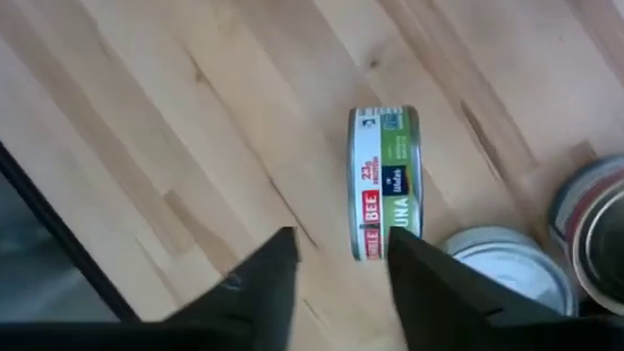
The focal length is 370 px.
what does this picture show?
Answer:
a tuna can lying on its side on a wooden surface, with a couple of other cans at the lower right and dark gripper fingers at the bottom.
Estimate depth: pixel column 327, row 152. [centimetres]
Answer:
approximately 25.5 centimetres
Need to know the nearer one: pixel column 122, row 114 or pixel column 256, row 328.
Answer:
pixel column 256, row 328
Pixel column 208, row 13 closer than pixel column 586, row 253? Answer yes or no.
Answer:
no
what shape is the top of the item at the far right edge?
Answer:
round, like a circle
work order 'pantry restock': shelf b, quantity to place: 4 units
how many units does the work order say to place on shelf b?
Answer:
4 units
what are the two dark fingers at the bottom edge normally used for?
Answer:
they're used for gripping and picking things up.
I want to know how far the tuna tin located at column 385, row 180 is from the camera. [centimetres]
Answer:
approximately 17.0 centimetres
